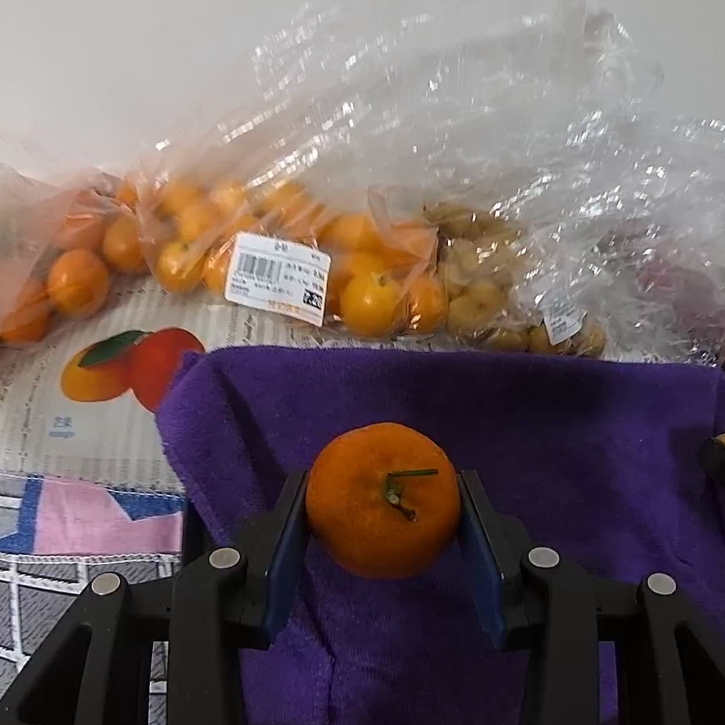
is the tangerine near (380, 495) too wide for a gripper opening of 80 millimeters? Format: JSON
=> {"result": false}
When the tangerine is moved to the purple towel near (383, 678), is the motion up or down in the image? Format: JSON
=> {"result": "down"}
